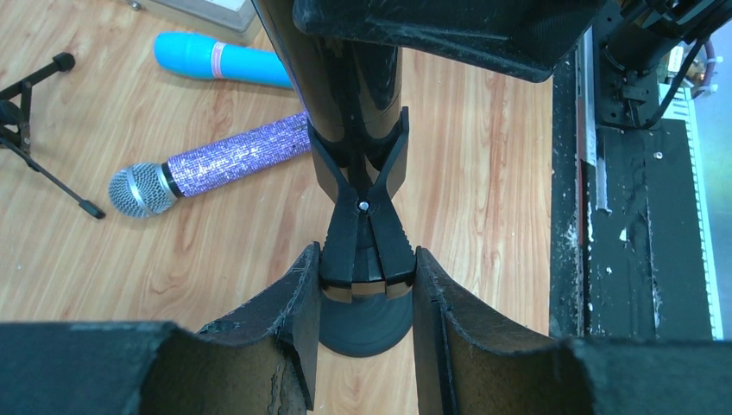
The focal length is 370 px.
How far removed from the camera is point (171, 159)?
13.50 inches

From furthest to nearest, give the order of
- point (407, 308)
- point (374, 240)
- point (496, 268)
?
point (496, 268)
point (407, 308)
point (374, 240)

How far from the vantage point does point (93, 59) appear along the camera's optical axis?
0.417 meters

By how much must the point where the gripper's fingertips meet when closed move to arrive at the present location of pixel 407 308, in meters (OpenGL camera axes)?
(0.033, -0.073, -0.197)

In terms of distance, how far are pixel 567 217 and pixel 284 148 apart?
306 mm

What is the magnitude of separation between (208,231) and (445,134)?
0.877 feet

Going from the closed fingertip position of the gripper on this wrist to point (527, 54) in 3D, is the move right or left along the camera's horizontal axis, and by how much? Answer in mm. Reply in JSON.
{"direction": "right", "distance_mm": 45}

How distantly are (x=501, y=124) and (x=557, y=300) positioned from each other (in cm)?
19.8

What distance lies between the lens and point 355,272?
12.5 cm

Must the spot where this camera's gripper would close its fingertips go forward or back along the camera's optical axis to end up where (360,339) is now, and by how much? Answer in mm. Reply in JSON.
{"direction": "forward", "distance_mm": 184}

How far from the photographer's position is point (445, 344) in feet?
0.255

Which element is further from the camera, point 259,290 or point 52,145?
point 52,145

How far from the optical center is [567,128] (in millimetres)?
430

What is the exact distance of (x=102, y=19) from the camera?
434 mm

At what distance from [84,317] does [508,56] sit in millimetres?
403

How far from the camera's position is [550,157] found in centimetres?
41.2

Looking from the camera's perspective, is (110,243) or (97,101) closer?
(110,243)

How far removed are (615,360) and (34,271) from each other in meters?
0.460

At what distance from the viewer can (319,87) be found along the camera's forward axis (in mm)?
108

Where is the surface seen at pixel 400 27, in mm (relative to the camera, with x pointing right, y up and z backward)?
(6, 39, -79)

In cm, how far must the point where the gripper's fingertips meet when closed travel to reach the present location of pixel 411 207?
23.9

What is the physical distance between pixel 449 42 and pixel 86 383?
3.52 inches

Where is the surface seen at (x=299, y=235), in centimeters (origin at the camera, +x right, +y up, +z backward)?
(-7.2, -2.4, -36.8)

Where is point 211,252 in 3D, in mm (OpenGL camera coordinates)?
(-156, -39, -359)

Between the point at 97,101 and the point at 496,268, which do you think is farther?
the point at 97,101

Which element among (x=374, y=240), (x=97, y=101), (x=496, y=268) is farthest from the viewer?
(x=97, y=101)

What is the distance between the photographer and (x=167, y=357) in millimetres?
34
